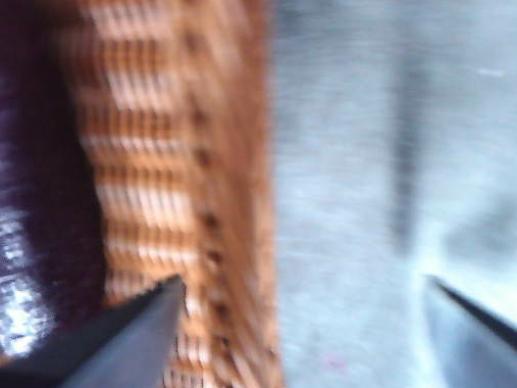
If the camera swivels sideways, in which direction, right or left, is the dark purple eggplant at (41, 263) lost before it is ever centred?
Right.

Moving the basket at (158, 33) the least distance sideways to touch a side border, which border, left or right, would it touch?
Left.

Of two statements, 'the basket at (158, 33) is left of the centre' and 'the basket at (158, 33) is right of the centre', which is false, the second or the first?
The second.

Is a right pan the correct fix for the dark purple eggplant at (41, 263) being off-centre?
No.

